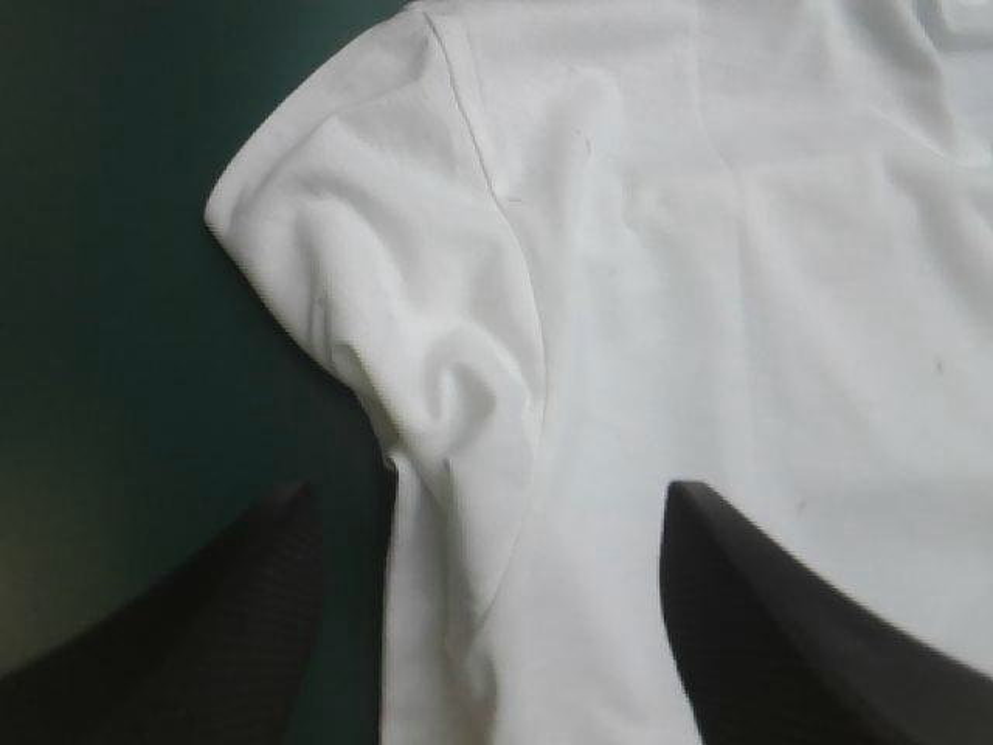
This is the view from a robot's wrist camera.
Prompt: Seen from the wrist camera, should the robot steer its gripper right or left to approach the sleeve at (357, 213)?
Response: left

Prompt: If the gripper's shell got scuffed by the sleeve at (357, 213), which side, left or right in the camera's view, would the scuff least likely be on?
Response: right

